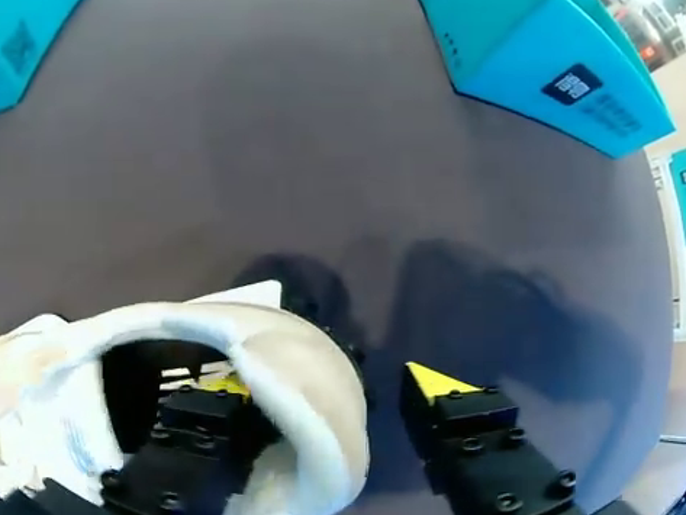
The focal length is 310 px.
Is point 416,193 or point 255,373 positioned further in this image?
point 416,193

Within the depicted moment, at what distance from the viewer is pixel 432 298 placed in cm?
19.7

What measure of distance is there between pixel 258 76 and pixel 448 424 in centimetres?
23.0

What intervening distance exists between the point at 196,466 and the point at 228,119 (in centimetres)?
19.1

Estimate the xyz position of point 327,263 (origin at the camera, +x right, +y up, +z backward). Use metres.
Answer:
(-0.009, -0.003, -0.181)

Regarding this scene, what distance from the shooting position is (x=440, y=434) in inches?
2.87

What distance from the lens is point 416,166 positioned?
209 millimetres

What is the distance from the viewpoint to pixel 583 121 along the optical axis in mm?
249

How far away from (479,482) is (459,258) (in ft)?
0.564

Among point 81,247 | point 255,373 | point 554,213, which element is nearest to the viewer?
point 255,373

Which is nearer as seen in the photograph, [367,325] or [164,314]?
[164,314]

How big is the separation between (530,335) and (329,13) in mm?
337

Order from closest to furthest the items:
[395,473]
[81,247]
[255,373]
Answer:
[255,373]
[81,247]
[395,473]

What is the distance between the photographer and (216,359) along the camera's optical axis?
0.112 metres

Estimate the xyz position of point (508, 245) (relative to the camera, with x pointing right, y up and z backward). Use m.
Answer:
(0.134, 0.009, -0.222)

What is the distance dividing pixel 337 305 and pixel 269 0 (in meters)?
0.275

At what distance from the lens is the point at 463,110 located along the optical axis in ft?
0.766

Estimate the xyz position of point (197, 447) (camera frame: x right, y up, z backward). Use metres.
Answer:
(-0.037, -0.049, -0.061)

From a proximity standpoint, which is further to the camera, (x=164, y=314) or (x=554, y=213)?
(x=554, y=213)

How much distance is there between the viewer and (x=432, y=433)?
0.078 m

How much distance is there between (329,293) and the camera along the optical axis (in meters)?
0.179

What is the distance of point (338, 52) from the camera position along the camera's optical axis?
20.9 cm

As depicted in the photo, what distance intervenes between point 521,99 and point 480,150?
0.085m
